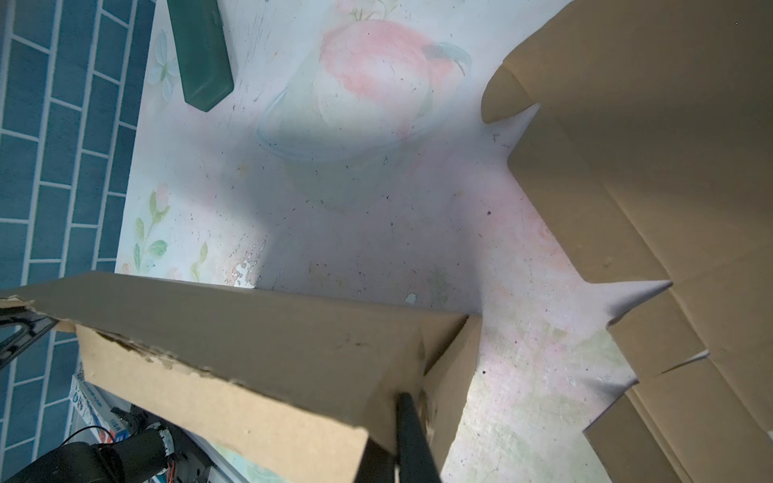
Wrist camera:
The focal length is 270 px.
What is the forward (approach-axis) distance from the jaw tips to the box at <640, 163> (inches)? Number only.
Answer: 5.7
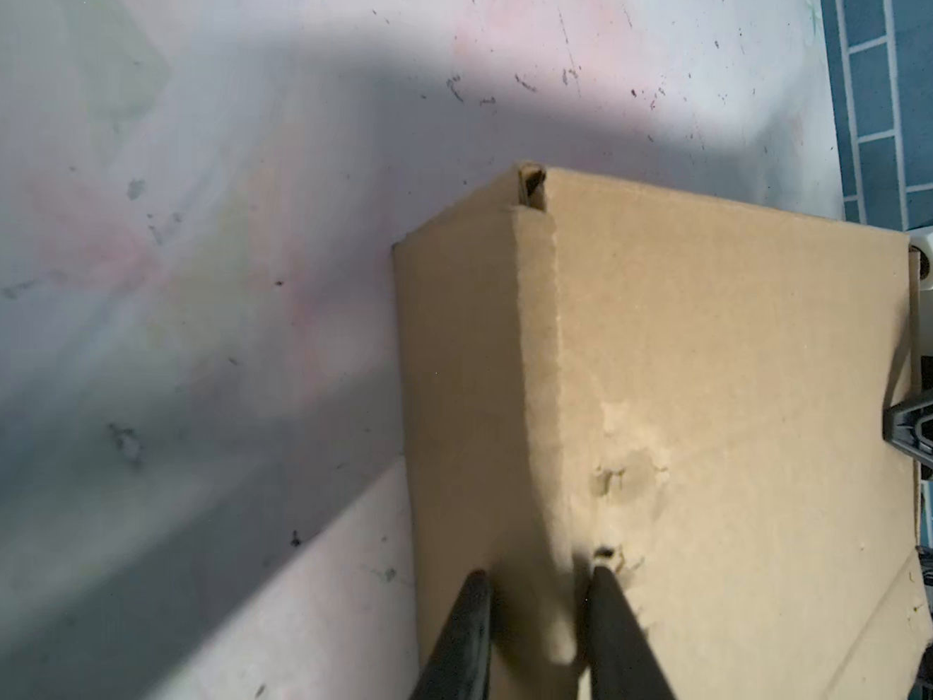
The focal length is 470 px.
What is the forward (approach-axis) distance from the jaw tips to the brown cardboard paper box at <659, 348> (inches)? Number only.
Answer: 1.4
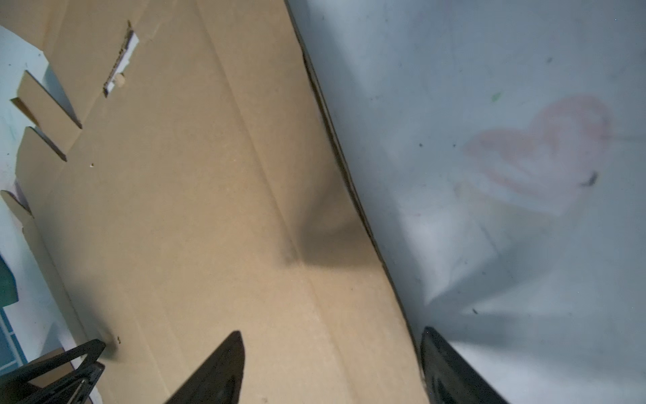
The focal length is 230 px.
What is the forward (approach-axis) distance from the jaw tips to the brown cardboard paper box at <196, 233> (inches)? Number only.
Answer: 2.9
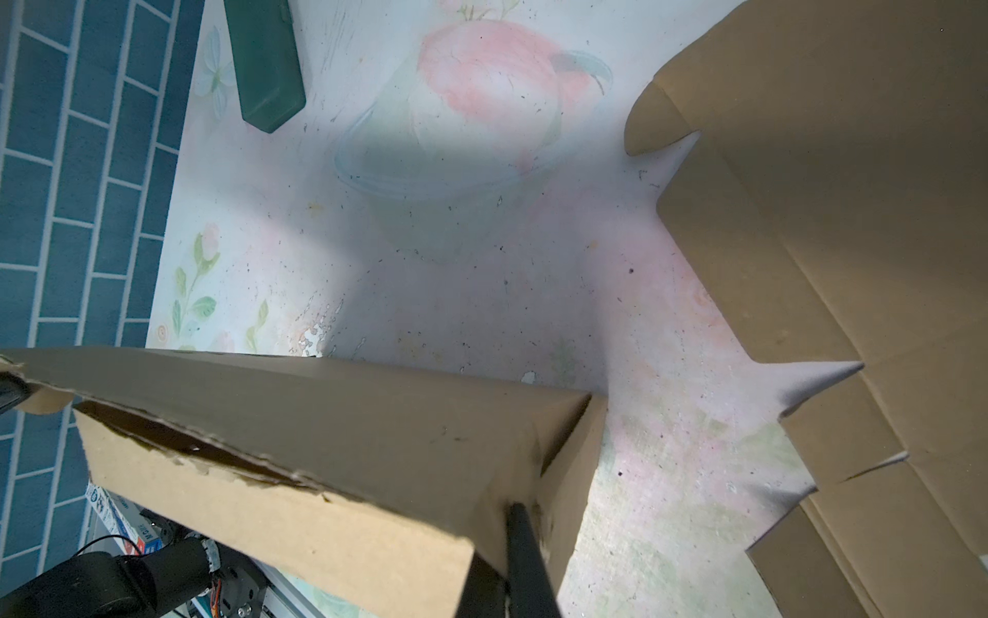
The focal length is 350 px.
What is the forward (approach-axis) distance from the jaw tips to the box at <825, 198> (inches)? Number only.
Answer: 5.8
